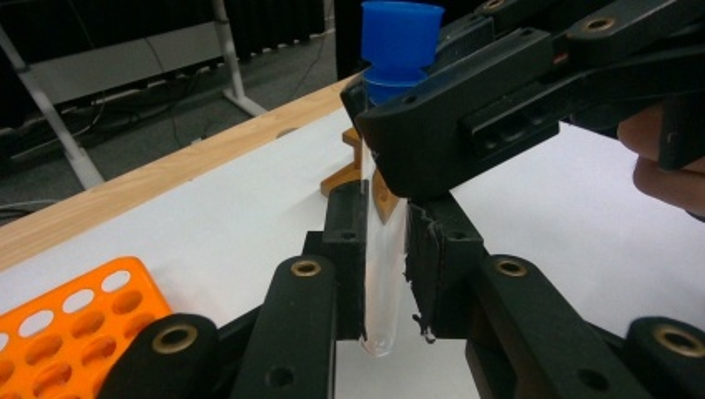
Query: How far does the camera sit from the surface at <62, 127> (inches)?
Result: 53.8 in
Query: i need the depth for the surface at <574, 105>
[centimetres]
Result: 7.1 cm
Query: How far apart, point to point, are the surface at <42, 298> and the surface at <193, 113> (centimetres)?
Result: 174.6 cm
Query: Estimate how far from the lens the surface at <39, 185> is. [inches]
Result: 54.8 in
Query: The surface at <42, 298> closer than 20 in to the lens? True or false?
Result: true
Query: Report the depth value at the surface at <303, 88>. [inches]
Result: 79.5 in
